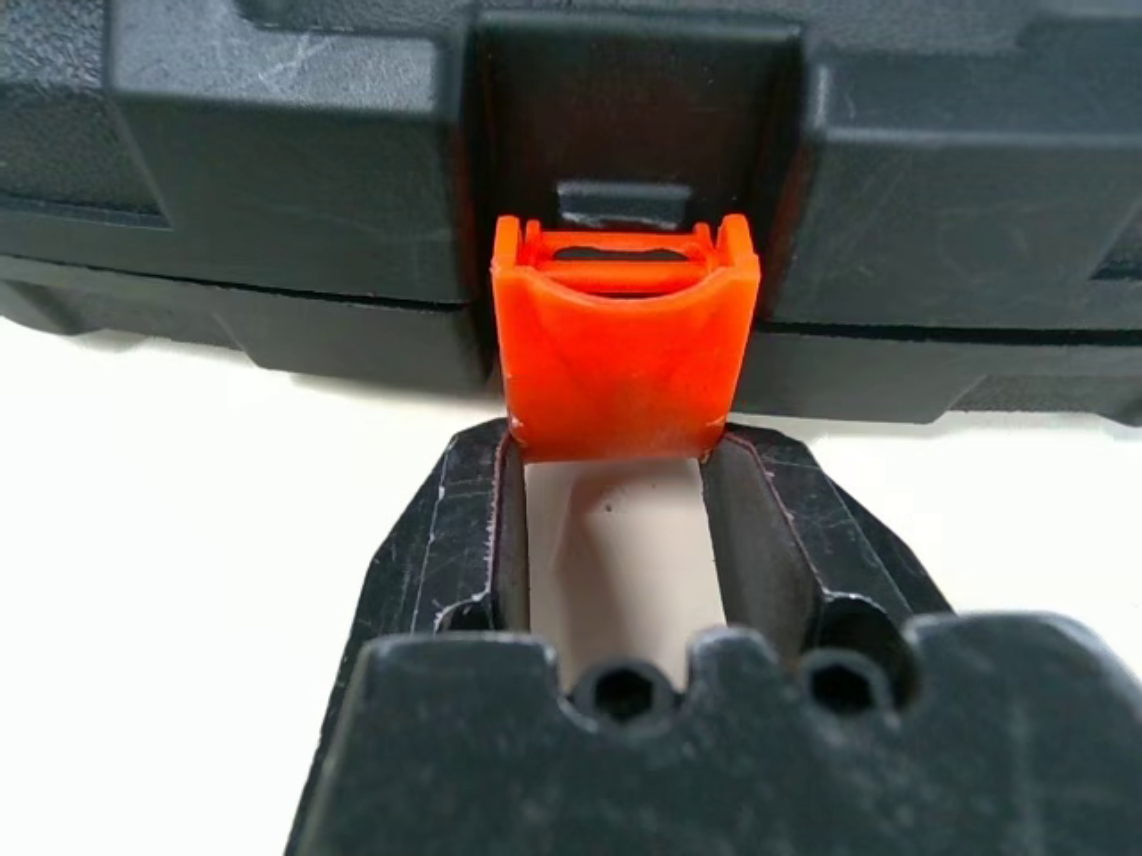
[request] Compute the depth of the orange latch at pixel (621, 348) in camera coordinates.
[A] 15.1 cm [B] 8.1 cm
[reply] [B]
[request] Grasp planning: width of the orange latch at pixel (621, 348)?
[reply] 2.9 cm
